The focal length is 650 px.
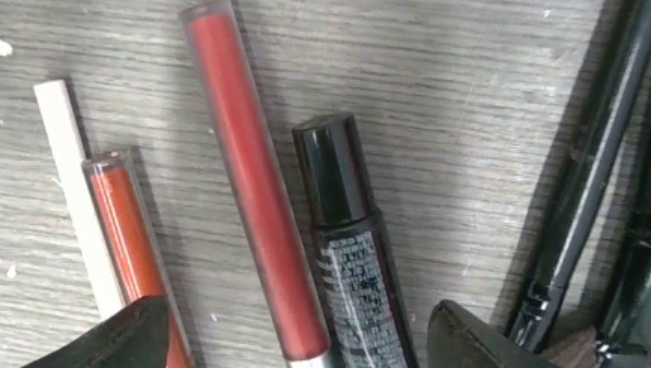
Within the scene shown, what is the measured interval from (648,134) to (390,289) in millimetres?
71

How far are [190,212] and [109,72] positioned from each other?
0.137 feet

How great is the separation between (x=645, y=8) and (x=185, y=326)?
0.465 ft

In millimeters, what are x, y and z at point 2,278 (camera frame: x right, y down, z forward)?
(-95, 28, 186)

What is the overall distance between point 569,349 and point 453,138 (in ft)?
0.204

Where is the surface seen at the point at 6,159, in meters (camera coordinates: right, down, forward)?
(-0.088, -0.007, 0.176)

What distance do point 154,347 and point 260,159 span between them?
0.052 metres

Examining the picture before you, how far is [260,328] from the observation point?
0.184 meters

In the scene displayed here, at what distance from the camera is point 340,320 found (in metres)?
0.168

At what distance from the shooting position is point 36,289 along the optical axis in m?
0.186

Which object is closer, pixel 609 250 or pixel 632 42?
pixel 632 42

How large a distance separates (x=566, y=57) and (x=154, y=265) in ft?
0.385

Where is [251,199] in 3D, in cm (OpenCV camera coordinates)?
(-1.8, 0.4, 16.2)

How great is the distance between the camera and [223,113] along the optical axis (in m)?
0.158

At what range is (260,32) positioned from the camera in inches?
6.37

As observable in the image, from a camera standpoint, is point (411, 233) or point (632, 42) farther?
point (411, 233)

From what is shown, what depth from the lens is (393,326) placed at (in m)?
0.166

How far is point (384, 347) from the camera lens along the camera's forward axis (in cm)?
16.6

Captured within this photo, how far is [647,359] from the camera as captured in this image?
16.6 centimetres

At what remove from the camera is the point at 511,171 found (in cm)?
16.6

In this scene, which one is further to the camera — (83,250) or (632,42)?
(83,250)
